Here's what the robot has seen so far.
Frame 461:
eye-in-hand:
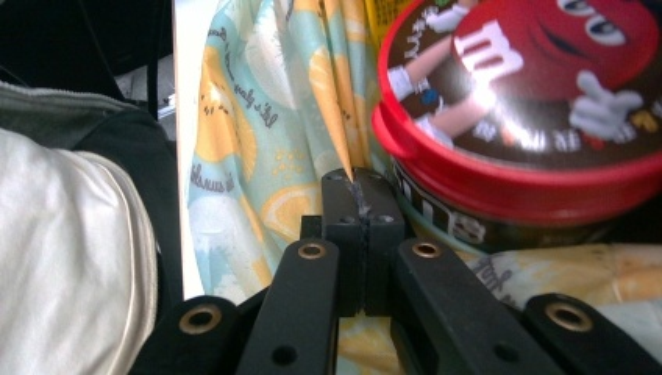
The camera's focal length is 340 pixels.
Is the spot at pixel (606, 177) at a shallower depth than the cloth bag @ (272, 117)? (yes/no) yes
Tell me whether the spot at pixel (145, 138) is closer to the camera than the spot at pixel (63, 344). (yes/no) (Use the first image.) no
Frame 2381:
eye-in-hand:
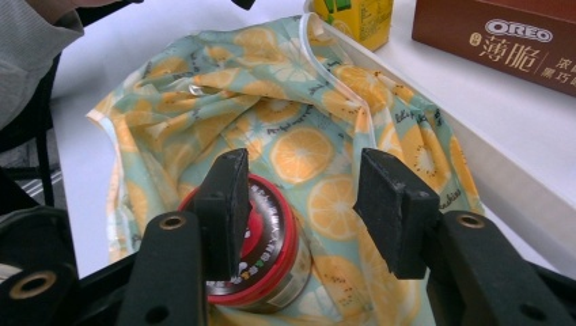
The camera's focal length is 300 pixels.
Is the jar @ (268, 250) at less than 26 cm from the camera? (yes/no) yes
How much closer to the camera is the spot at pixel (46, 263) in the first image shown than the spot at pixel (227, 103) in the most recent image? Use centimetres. 7.7 cm
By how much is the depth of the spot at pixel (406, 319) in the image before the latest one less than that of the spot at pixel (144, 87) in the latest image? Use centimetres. 16.1 cm
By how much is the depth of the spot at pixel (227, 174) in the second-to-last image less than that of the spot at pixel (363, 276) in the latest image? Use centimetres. 6.4 cm
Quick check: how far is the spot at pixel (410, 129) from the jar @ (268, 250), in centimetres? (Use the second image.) 12.1 cm
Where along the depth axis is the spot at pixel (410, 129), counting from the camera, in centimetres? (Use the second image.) 19.0 cm
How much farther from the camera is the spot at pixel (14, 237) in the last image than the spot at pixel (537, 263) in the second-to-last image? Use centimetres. 25.3 cm
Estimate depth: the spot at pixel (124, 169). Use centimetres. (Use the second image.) 17.5 cm
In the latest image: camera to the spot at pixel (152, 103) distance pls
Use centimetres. 22.0 cm
